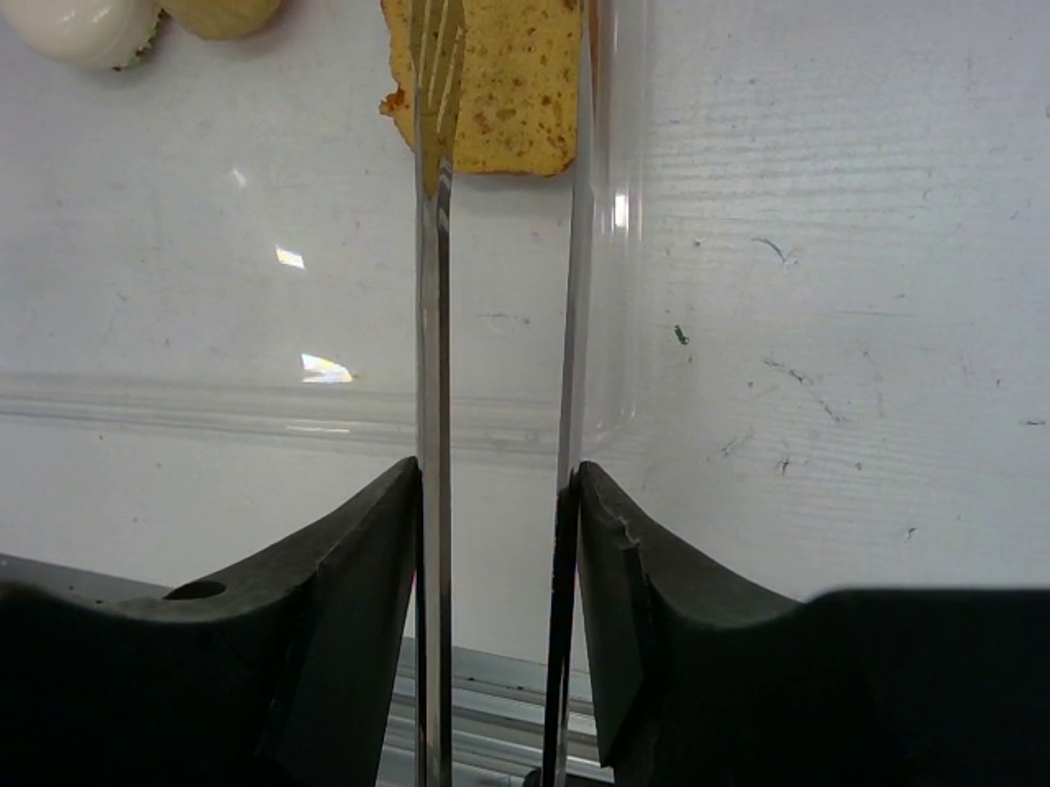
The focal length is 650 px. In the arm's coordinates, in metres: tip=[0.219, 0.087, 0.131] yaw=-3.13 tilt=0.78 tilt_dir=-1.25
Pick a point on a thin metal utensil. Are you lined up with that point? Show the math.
Thin metal utensil: pixel (578, 302)
Spot straight below the gripper: (594, 401)
Gap right in the image ~ -0.007 m
Gap up in the image ~ 0.040 m
Image right, in the arm's axes = (cos(yaw), sin(yaw)) = (cos(-3.13), sin(-3.13)) = (-1.000, -0.012)
Image up, in the arm's axes = (-sin(yaw), cos(yaw)) = (0.012, -1.000)
Move = gap right * image right + gap up * image up = -0.007 * (-1.000, -0.012) + 0.040 * (0.012, -1.000) = (0.007, -0.040) m
Target = tip + move = (0.219, 0.087) + (0.007, -0.040) = (0.226, 0.047) m
Distance to move = sqrt(0.007**2 + (-0.040)**2) = 0.041 m
Lined up (within 0.02 m)? 0.041 >= 0.02, so no
